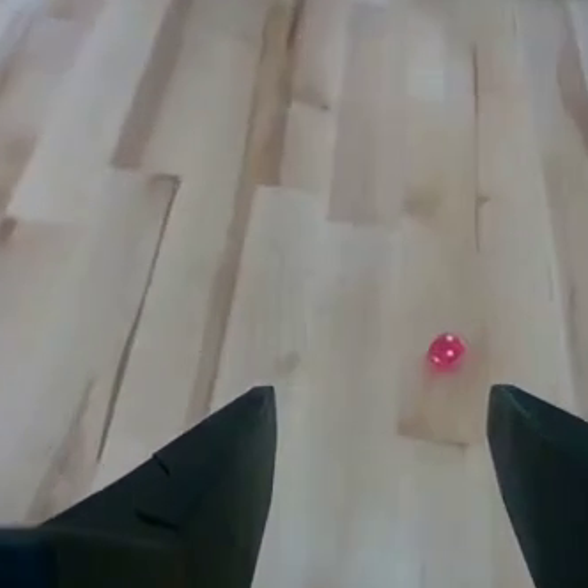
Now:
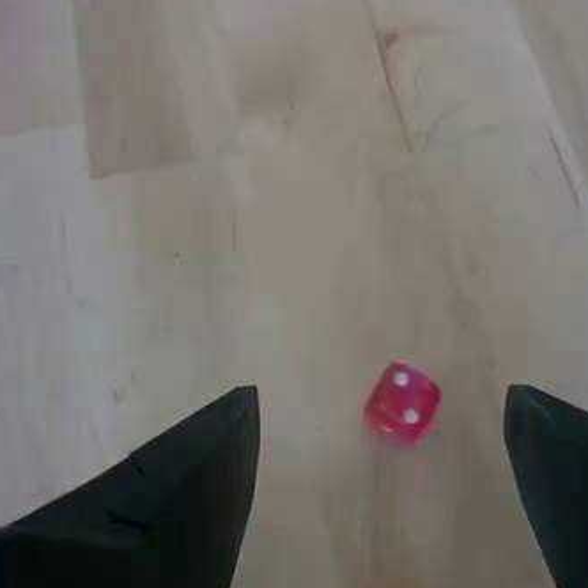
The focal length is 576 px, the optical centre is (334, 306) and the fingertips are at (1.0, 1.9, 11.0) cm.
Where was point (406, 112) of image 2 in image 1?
[481, 237]
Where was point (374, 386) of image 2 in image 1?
[434, 340]
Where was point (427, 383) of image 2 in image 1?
[461, 343]
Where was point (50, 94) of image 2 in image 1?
[316, 175]
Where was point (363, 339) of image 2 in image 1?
[434, 321]
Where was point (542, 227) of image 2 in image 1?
[532, 302]
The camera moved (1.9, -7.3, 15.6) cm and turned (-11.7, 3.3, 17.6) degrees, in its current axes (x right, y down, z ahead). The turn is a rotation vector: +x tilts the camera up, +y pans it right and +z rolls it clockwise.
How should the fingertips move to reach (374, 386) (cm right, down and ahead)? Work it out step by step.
Same point in image 1: (434, 340)
Lens distortion: small
With the camera's turn undone = (434, 340) rotated by (11.7, -3.3, -17.6) degrees = (389, 197)
Disparity in y = 197 - 386 = -189 px
Pixels from centre = 197 - 306 = -109 px
Depth = (focal length · move down - pixels from centre · move ahead) / disparity = (576 · (-7.3) - (-109) · 15.6) / (-189) = (-4204.8 - (-1700.4)) / (-189) = -2504.4 / (-189) = 13.3 cm
Right of the camera = (x - centre x) · depth / focal length = (374 - 334) · 13.3 / 576 = 0.9 cm
Down from the camera = (y - centre y) · depth / focal length = (386 - 306) · 13.3 / 576 = 1.8 cm
From the fingertips = (right, down, depth) - fingertips = (0.9, 1.8, 13.3) - (1.0, 1.9, 11.0) = (-0.1, -0.1, 2.3) cm
Between the fingers? no
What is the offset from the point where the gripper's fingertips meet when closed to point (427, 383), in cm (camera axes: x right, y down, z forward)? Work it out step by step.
Same point in image 1: (461, 343)
Lens distortion: small
With the camera's turn undone = (461, 343) rotated by (11.7, -3.3, -17.6) degrees = (416, 191)
Disparity in y = 191 - 383 = -192 px
Pixels from centre = 191 - 306 = -115 px
Depth = (focal length · move down - pixels from centre · move ahead) / disparity = (576 · (-7.3) - (-115) · 15.6) / (-192) = (-4204.8 - (-1794)) / (-192) = -2410.8 / (-192) = 12.6 cm
Right of the camera = (x - centre x) · depth / focal length = (427 - 334) · 12.6 / 576 = 2.0 cm
Down from the camera = (y - centre y) · depth / focal length = (383 - 306) · 12.6 / 576 = 1.7 cm
From the fingertips = (right, down, depth) - fingertips = (2.0, 1.7, 12.6) - (1.0, 1.9, 11.0) = (1.0, -0.2, 1.6) cm
Between the fingers? no
